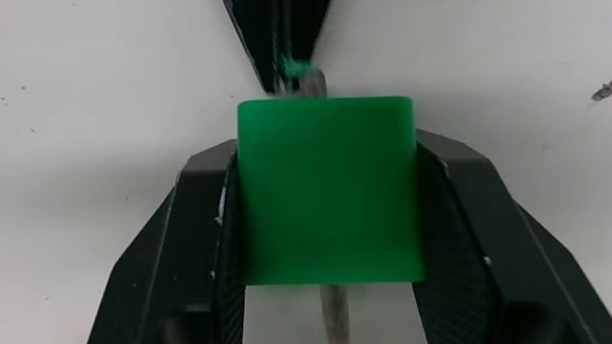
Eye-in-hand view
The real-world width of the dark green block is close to 0.027 metres.
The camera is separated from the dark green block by 0.079 metres.
